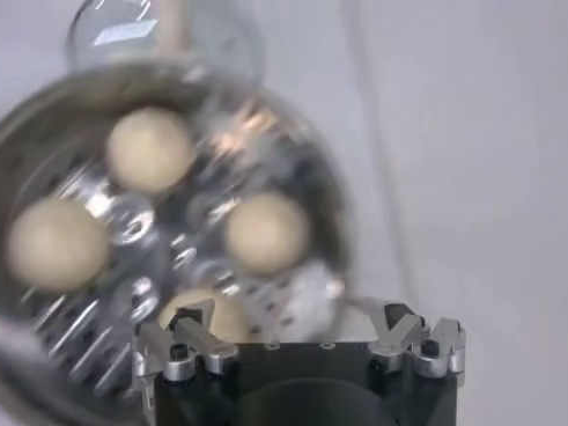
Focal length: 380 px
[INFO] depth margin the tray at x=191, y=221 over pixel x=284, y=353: 20.8 cm
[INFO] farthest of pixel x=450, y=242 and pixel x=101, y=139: pixel x=450, y=242
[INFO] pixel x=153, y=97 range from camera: 35.2 cm
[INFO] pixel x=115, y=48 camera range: 56.2 cm
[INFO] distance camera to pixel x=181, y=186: 37.5 cm
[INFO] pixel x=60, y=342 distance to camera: 30.2 cm
